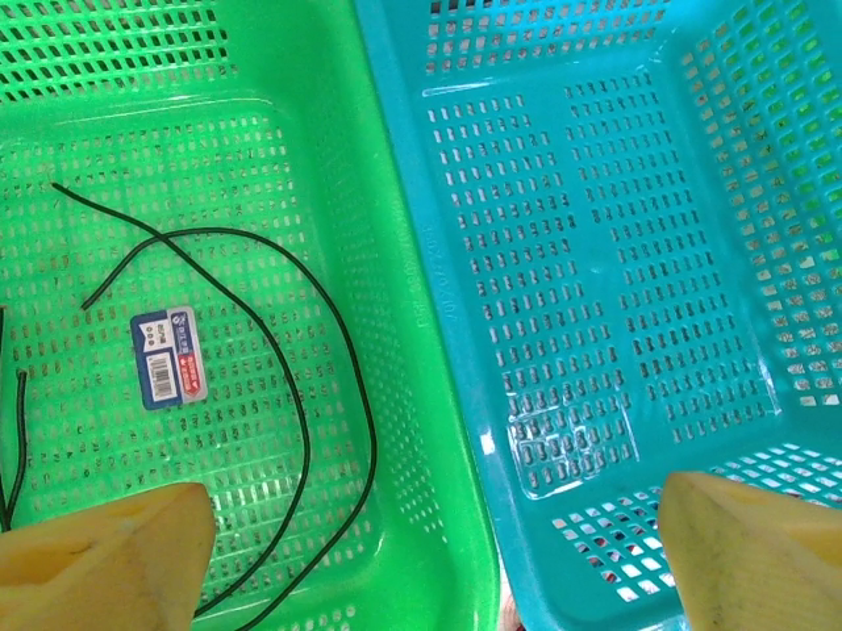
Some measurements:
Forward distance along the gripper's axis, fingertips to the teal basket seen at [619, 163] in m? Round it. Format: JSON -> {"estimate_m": 0.29}
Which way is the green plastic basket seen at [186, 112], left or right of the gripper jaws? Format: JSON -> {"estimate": "left"}
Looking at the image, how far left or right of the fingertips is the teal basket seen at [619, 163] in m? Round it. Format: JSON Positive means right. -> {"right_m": 0.13}
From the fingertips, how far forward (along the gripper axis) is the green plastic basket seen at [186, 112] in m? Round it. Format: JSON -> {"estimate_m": 0.27}
